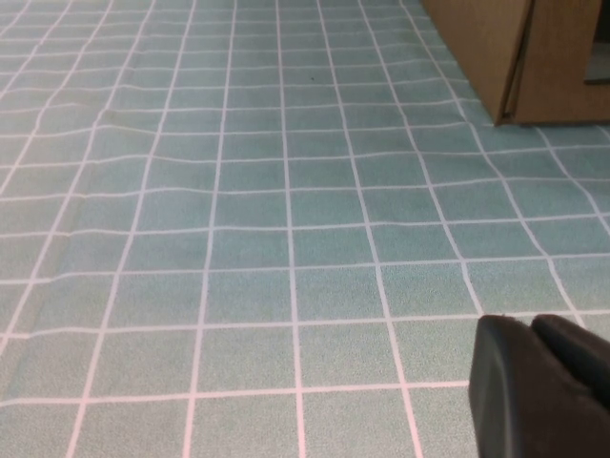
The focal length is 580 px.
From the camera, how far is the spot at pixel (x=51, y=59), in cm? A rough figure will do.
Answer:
57 cm
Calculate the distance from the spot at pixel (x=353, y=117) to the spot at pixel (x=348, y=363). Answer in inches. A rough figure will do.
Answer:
10 in
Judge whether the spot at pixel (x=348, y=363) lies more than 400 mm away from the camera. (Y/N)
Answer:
N
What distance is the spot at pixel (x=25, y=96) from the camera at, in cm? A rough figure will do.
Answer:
51 cm
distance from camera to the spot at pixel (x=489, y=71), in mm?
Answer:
468 mm
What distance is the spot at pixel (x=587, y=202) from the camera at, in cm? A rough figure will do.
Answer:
38 cm
